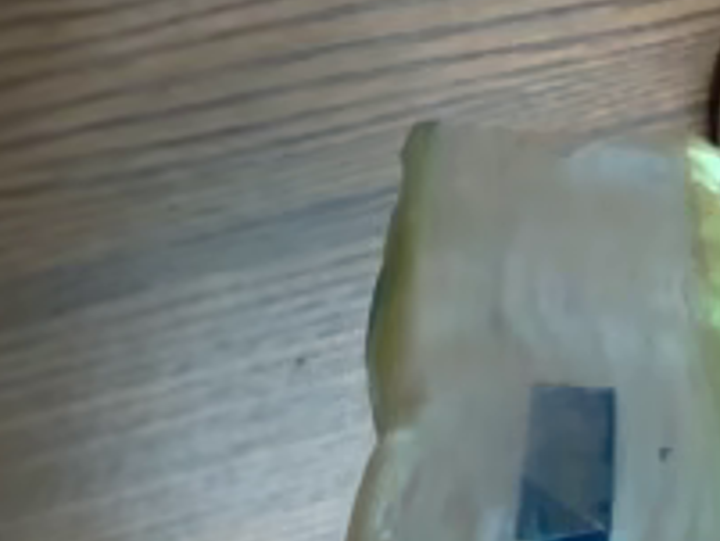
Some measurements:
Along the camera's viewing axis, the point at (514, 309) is 3.2 in out.
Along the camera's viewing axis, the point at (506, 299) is 3.2 in out.
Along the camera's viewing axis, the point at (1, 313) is 9.2 in out.
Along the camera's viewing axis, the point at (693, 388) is 3.0 in out.
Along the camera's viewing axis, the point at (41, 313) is 9.2 in out.
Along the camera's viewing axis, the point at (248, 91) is 8.7 in out.
